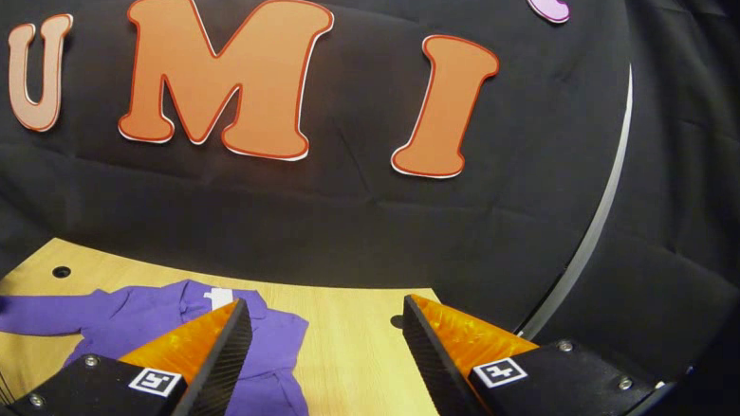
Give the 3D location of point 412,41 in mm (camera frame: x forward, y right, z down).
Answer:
(428, 82, -303)

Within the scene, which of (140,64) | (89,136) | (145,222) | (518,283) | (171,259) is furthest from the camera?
(518,283)

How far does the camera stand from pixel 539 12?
17.08 inches

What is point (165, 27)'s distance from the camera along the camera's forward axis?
31.1 centimetres

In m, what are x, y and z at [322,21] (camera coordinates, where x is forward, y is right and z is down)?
(0.376, -0.060, -0.318)

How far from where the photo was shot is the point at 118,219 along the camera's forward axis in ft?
1.668

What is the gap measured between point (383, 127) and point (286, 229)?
302 millimetres

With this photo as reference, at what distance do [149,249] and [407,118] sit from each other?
0.658 metres

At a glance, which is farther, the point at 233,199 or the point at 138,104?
the point at 233,199

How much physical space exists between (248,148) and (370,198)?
257mm

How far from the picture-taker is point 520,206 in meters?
0.696

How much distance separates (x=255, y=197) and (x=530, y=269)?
32.17 inches

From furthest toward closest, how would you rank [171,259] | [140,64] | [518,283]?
1. [518,283]
2. [171,259]
3. [140,64]

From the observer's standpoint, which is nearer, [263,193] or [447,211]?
[263,193]

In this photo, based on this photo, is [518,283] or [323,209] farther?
[518,283]

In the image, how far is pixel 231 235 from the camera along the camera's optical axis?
0.594 m

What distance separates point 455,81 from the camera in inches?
19.06

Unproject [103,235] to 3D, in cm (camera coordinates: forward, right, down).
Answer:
(53.1, -63.2, 9.9)

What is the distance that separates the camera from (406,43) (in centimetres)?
42.8

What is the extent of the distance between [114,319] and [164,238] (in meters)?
0.249

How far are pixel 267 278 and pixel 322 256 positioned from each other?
6.20 inches

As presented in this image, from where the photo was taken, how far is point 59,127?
0.344 metres

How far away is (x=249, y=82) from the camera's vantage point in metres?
0.405
